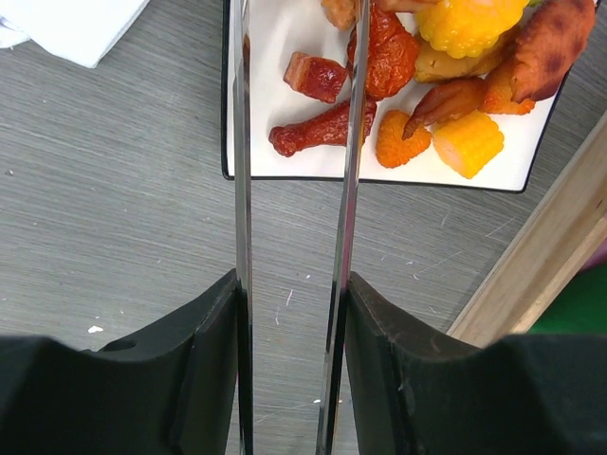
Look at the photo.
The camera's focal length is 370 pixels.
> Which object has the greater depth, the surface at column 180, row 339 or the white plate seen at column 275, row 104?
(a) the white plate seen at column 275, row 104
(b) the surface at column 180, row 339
(a)
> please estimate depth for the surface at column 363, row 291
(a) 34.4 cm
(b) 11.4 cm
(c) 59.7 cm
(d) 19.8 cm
(b)
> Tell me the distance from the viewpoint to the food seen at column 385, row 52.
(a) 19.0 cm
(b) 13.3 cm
(a)
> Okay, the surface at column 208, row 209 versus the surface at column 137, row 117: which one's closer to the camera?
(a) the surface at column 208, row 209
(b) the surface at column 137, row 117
(b)
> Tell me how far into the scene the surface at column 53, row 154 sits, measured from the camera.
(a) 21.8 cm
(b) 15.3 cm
(a)
